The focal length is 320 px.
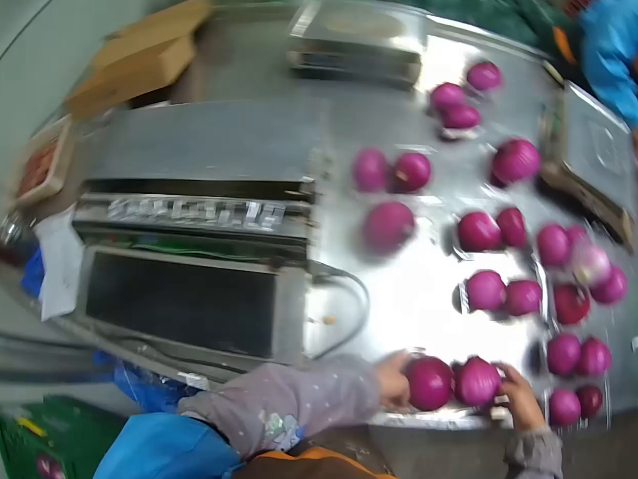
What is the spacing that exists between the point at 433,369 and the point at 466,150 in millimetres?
473

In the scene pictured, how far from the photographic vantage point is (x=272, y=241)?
0.446m

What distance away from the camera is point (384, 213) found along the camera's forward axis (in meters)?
0.517

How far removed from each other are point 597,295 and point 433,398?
0.382 metres

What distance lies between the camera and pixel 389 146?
74.6cm

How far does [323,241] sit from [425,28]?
26.62 inches

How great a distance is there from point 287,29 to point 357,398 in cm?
79.8

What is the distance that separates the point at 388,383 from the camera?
405 millimetres

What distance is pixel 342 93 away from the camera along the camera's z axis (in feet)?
2.340

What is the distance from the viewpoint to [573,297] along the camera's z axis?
17.40 inches

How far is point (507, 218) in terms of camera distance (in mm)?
525

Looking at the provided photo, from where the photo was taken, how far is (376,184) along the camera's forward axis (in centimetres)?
57.2

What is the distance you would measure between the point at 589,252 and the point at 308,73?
0.741m

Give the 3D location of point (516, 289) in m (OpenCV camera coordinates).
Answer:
(0.346, 0.089, 0.472)

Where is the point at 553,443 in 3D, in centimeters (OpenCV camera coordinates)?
(30.7, 28.4, 27.1)

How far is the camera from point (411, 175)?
0.554 meters

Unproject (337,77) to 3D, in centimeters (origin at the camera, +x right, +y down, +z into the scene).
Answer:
(3.3, -39.5, 69.4)
